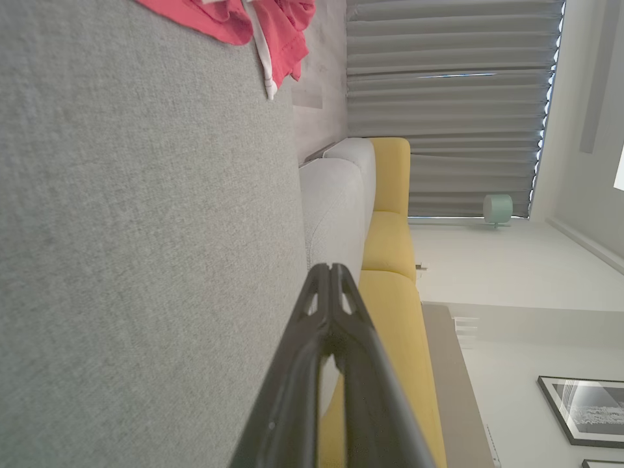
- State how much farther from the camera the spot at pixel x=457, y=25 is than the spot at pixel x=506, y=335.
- 1.12 m
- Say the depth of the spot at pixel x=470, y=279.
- 2.25 m
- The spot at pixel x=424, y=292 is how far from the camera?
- 2.12 m
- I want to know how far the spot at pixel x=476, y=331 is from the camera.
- 1.96 m
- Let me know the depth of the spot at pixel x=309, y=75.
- 1.89 m
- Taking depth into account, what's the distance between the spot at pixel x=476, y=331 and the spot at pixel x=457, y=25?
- 2.94 m
